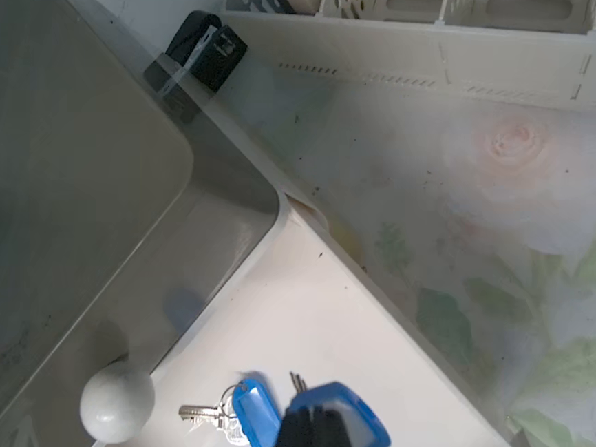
### Width of the white knob please. Give it in millimetres. Just the number.
28

